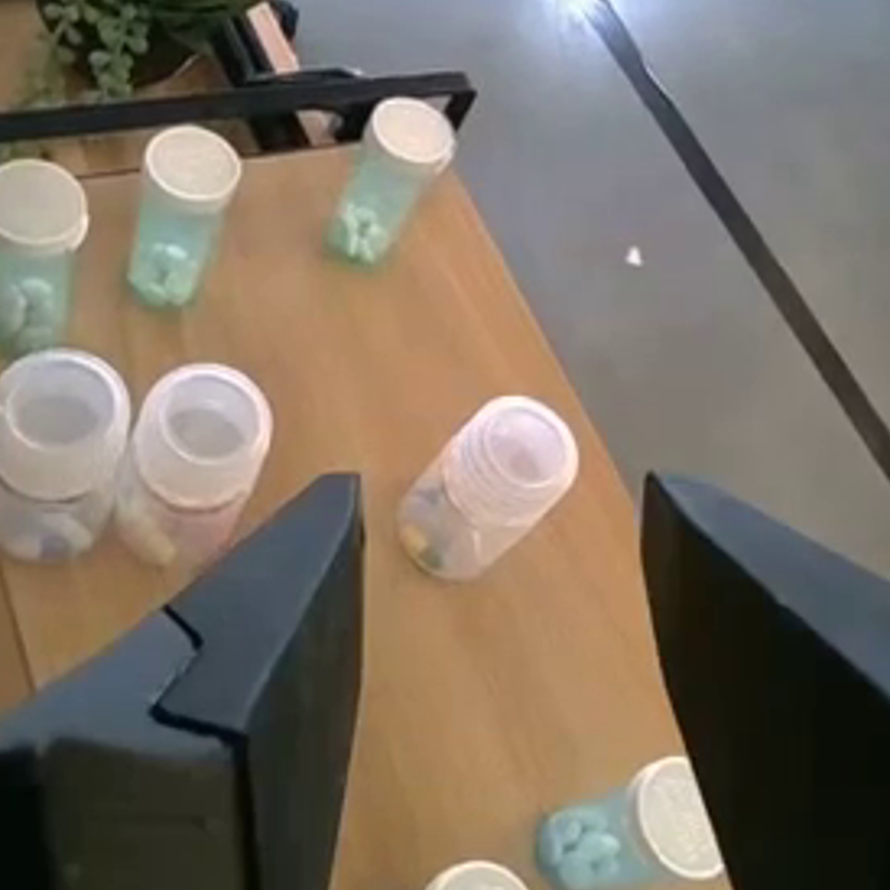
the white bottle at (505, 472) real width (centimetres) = 3.2
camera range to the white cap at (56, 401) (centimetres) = 24.6
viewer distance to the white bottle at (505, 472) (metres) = 0.278
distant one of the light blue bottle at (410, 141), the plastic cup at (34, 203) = light blue bottle
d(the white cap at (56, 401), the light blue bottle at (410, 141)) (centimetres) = 13.7
